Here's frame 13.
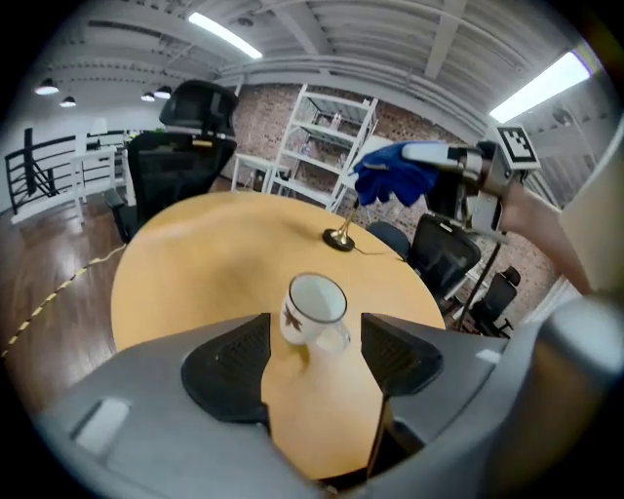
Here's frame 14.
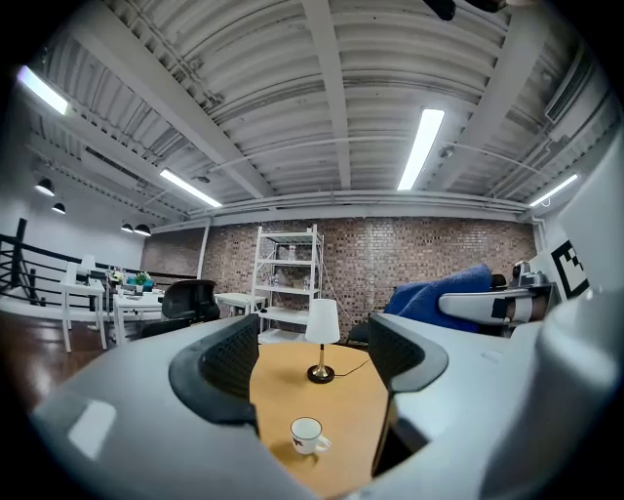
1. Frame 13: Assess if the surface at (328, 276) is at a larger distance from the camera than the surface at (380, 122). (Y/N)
N
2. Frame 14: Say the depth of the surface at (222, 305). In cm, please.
285 centimetres
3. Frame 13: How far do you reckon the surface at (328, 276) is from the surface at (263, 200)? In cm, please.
49 centimetres
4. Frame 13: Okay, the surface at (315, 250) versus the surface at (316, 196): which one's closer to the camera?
the surface at (315, 250)
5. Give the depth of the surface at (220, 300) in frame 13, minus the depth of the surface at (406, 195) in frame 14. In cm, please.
-189 centimetres
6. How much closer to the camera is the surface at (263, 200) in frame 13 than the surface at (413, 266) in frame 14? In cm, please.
159 centimetres
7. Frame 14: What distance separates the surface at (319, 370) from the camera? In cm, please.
56 centimetres
